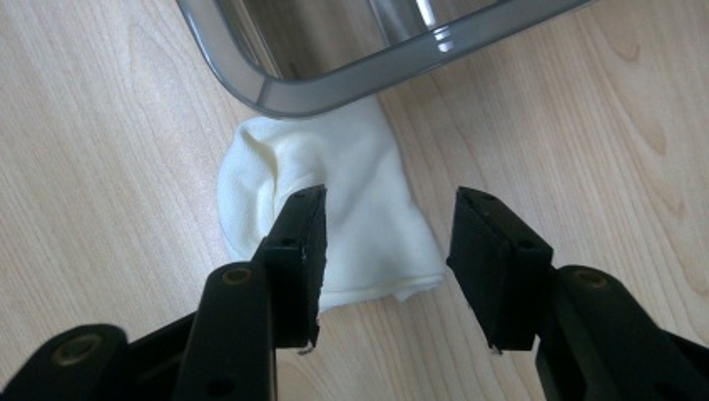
1. Give me the range from the camera to the small cream-white crumpled cloth at (x=335, y=208). I need it in centimeters. Reply in plain English.
In this image, the depth of the small cream-white crumpled cloth at (x=335, y=208) is roughly 15cm.
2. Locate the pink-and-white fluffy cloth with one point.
The camera can't see the pink-and-white fluffy cloth from here.
